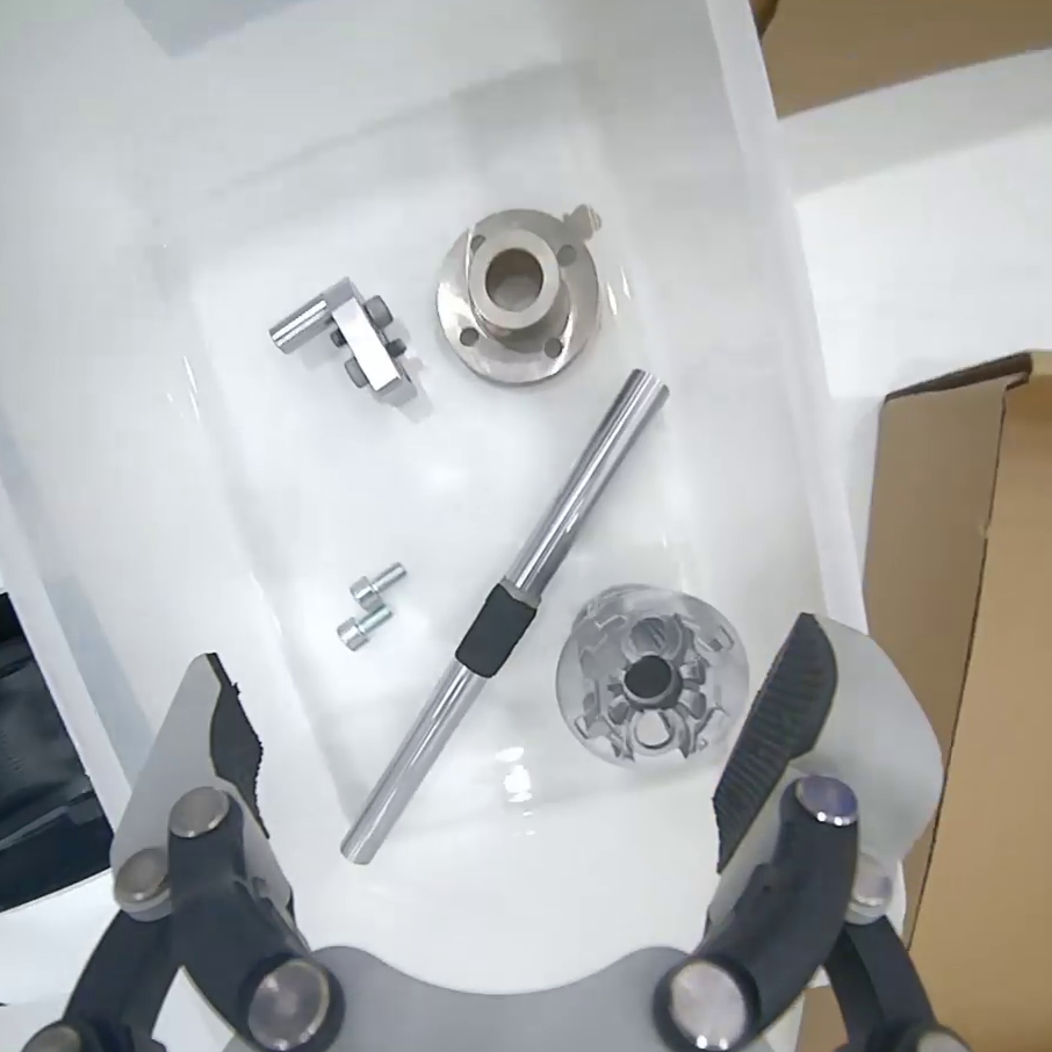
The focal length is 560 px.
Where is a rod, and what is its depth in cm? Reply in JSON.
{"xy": [569, 496], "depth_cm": 21.7}
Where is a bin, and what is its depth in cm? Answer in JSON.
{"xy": [324, 135], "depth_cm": 19.5}
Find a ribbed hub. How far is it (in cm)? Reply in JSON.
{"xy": [600, 668], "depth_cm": 18.4}
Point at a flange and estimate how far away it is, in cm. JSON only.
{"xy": [477, 331], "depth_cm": 20.1}
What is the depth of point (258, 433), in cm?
22.0
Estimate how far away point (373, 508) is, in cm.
22.4
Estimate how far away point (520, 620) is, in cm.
21.9
